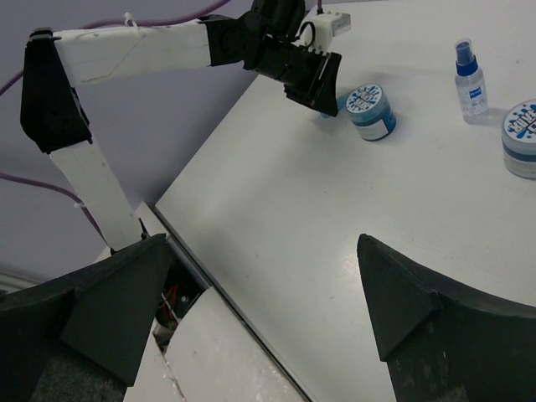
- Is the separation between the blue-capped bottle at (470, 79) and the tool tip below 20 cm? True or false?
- False
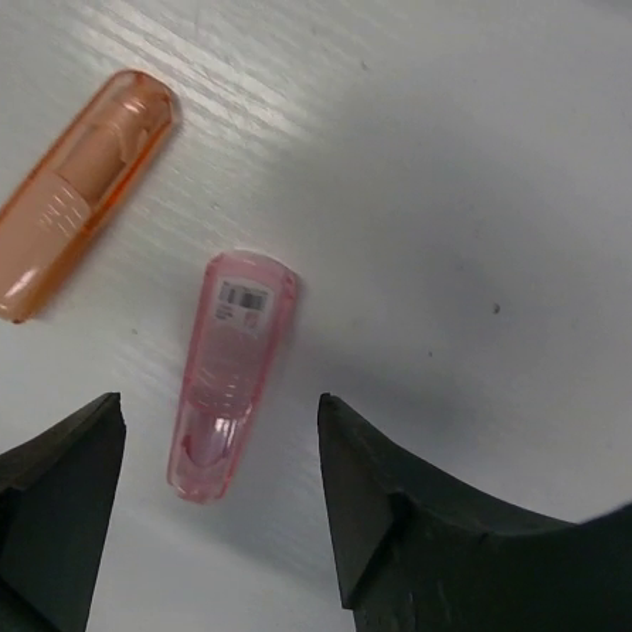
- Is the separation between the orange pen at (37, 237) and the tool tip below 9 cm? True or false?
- True
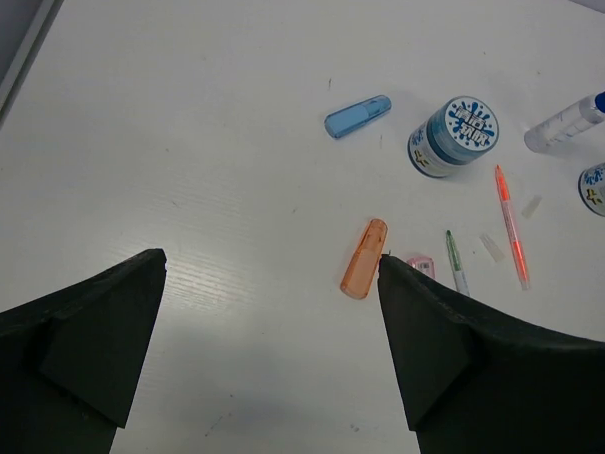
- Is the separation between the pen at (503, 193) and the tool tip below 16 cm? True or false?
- False
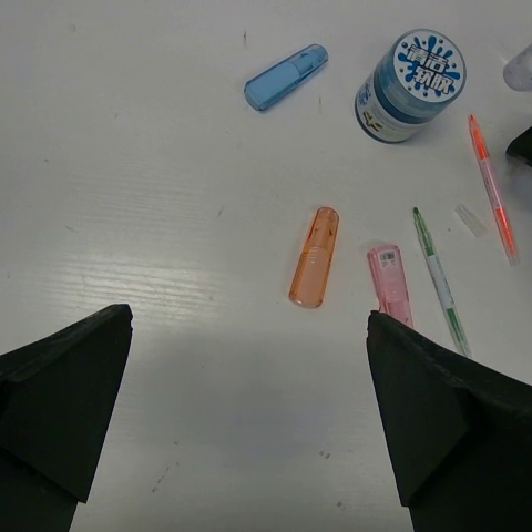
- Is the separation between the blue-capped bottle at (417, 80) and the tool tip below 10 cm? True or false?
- False
